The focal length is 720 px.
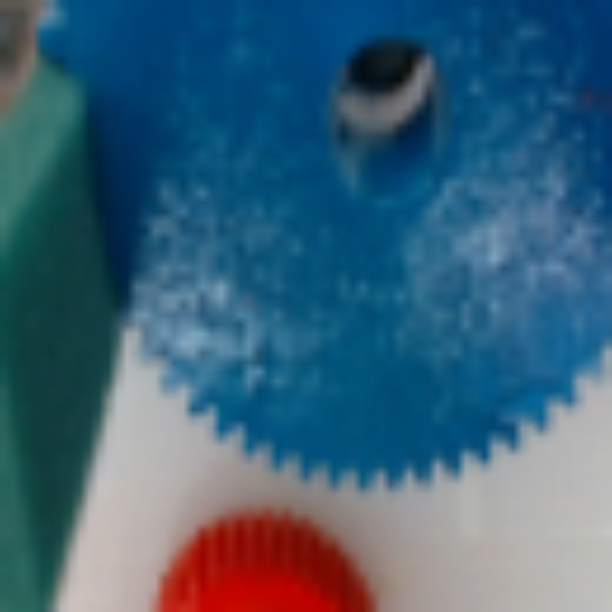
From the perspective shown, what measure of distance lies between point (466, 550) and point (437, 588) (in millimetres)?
22

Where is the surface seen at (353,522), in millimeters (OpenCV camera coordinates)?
(18, 85, 274)

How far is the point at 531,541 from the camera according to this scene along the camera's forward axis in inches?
11.13

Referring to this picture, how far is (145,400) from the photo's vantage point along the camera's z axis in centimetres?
26.0

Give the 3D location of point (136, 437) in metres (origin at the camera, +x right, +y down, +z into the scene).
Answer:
(-0.065, 0.050, 0.265)

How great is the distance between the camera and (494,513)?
27.7 cm

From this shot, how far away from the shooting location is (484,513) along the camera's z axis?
277mm

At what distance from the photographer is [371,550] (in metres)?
0.28

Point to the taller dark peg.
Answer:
(381, 70)

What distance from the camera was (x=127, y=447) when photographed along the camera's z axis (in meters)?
0.27

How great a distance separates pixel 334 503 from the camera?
0.888 ft

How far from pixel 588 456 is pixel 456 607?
0.09 meters

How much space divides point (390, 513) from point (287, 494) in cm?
4.2

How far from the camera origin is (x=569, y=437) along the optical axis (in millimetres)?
269
